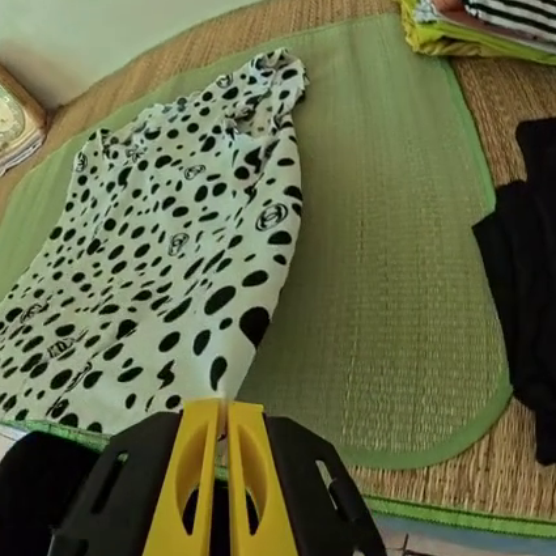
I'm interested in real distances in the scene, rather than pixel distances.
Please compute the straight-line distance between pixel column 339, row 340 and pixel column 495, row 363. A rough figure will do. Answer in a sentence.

Measured in 3D, the distance from pixel column 339, row 340 to pixel column 495, row 363 is 6in.

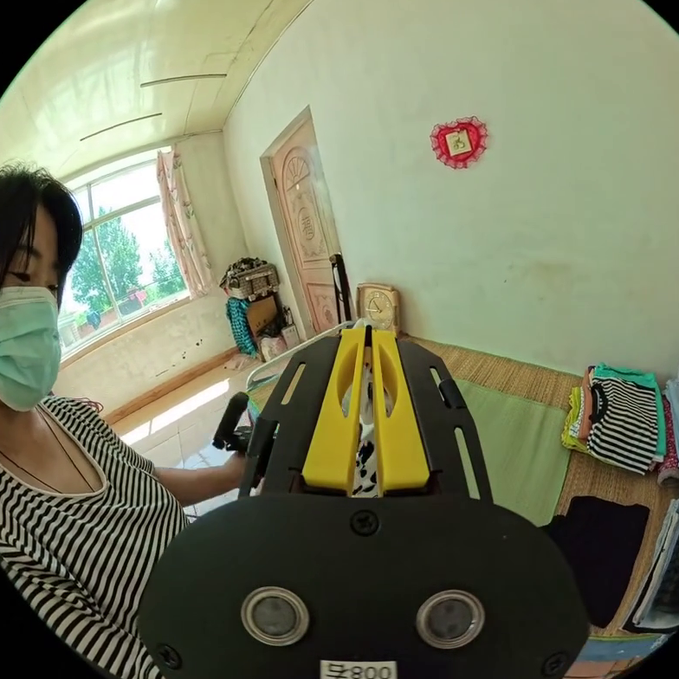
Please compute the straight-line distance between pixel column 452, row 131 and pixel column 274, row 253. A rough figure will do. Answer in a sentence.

Measured in 3D, the distance from pixel column 452, row 131 to pixel column 274, row 253 is 87in.

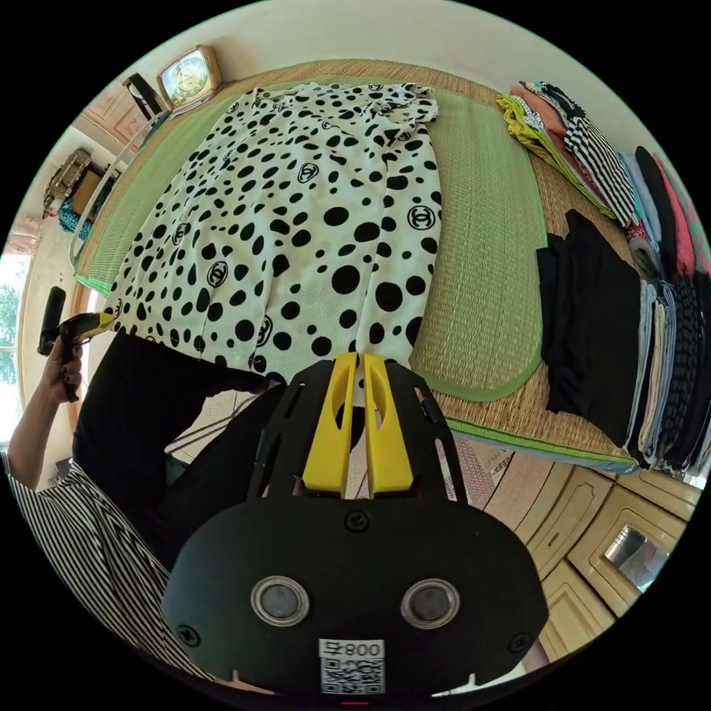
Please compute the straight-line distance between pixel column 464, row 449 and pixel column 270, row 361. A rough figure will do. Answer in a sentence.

Measured in 3D, the distance from pixel column 464, row 449 to pixel column 270, row 361 is 37in.

